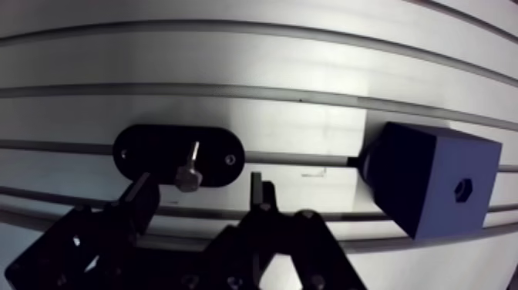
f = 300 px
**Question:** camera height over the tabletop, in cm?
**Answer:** About 22.4 cm.

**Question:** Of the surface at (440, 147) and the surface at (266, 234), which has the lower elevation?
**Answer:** The surface at (440, 147).

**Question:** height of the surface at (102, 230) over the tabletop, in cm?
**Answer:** About 11.7 cm.

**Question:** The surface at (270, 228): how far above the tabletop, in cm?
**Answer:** About 11.4 cm.

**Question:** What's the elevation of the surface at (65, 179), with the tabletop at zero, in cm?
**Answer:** About 0.0 cm.

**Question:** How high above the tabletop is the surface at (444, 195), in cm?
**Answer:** About 7.0 cm.

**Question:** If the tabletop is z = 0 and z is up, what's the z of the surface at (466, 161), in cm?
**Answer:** About 7.0 cm.

